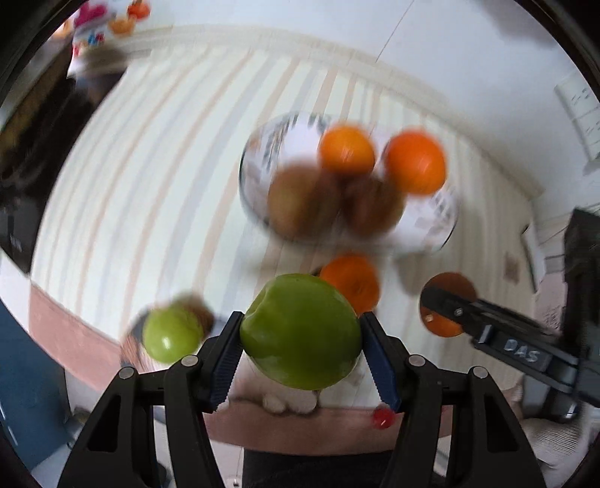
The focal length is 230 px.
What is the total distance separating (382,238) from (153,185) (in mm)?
270

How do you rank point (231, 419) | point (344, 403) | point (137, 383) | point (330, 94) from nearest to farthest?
point (137, 383) < point (231, 419) < point (344, 403) < point (330, 94)

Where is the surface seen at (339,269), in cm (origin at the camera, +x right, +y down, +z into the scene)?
(3.4, 1.3, 20.1)

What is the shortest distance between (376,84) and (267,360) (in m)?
0.43

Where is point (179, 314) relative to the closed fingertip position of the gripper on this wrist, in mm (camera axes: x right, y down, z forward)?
(-103, 16, 41)

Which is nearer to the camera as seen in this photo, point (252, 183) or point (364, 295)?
point (364, 295)

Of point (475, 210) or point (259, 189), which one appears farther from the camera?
point (475, 210)

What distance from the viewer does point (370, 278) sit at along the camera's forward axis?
0.20m

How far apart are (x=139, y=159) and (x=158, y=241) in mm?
118

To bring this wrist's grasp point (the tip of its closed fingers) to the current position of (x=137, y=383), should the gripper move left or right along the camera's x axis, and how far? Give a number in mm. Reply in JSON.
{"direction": "left", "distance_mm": 58}

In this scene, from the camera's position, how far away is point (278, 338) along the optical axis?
84mm

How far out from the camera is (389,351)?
80 millimetres

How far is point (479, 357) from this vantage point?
272mm

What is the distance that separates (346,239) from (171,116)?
11.03 inches

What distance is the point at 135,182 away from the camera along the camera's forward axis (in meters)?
0.22

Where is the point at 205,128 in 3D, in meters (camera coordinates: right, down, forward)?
(-0.121, -0.159, 0.243)

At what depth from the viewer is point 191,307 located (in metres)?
0.21

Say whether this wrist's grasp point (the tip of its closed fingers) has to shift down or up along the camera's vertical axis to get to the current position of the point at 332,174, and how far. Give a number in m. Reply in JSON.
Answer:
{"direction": "up", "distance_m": 0.105}

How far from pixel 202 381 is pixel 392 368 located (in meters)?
0.07

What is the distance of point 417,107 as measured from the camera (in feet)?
1.06

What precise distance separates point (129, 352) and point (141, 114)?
0.32m

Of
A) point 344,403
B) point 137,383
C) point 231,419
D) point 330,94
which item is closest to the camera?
point 137,383

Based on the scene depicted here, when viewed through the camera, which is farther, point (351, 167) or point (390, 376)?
point (351, 167)

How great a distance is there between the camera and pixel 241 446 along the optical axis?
0.19 m

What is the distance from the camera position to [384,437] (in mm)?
223

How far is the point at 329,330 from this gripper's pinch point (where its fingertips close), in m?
0.04

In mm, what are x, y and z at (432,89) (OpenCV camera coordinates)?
(232, -292, 281)
